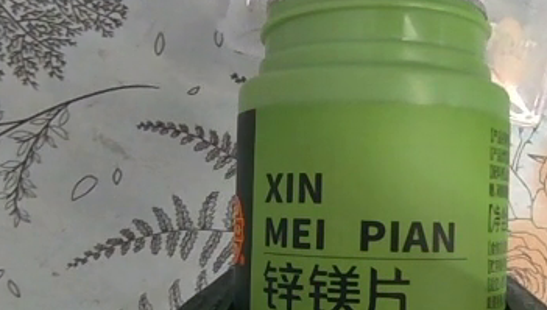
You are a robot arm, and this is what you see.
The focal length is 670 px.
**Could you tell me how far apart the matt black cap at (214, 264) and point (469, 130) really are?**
not in frame

**Point to the green bottle, then give the depth in centimetres.**
(376, 226), 9.8 centimeters

